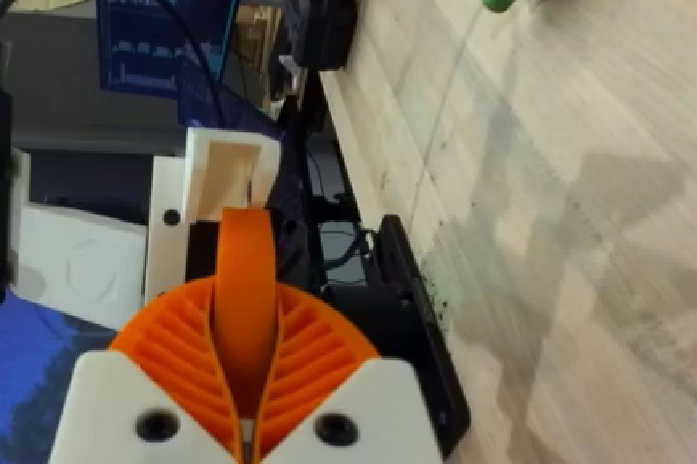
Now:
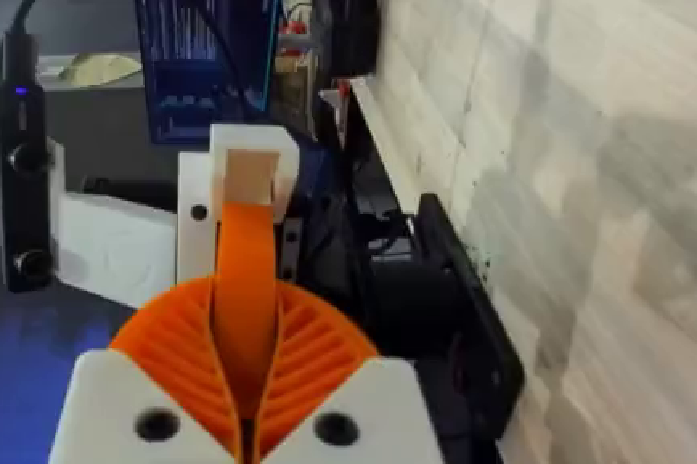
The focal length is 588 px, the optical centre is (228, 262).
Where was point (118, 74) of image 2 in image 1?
[66, 0]
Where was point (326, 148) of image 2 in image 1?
[286, 123]
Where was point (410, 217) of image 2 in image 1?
[370, 233]
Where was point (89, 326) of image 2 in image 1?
hidden
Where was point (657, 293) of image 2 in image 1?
[609, 389]
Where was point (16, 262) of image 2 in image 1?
out of view
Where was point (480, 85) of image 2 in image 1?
[458, 127]
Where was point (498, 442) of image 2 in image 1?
out of view
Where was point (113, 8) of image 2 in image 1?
out of view
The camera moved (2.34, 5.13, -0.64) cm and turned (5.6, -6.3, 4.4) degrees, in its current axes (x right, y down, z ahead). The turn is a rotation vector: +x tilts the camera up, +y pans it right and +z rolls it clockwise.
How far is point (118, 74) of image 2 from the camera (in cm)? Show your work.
In image 1: (66, 0)
Lens distortion: small
Corrected for the turn = (66, 0) rotated by (-5.6, 6.3, -4.4) degrees = (122, 81)
Disparity in y = 81 - 74 = 7 px, too small to triangulate
Depth: about 329.8 cm
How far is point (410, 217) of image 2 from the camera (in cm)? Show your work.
In image 1: (370, 233)
Lens distortion: small
Corrected for the turn = (370, 233) rotated by (-5.6, 6.3, -4.4) degrees = (440, 277)
Disparity in y = 277 - 217 = 60 px
Pixels from centre = 277 - 262 = 15 px
Depth = (focal length * move down - pixels from centre * move ahead) / disparity = (588 * 5.13 - 15 * (-0.64)) / 60 = (3016.44 - (-9.6)) / 60 = 3026.04 / 60 = 50.4 cm
